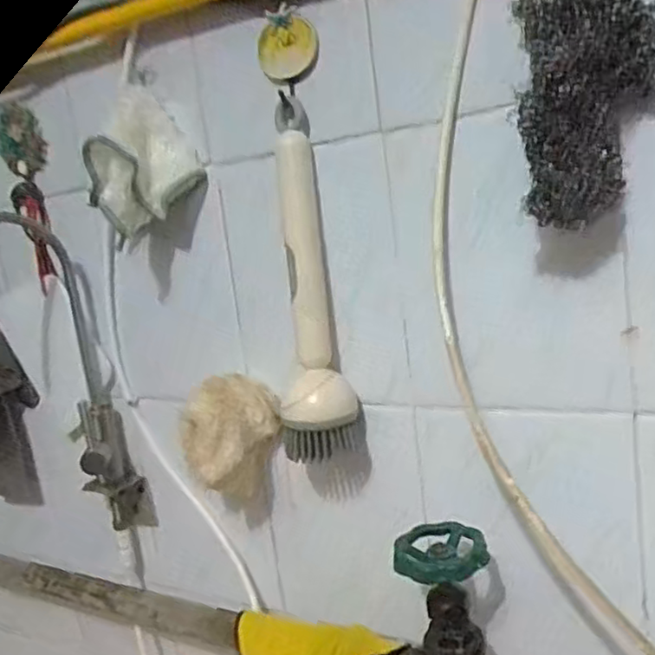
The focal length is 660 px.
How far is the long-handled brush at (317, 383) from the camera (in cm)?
49.0
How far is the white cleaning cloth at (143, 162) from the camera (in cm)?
53.9
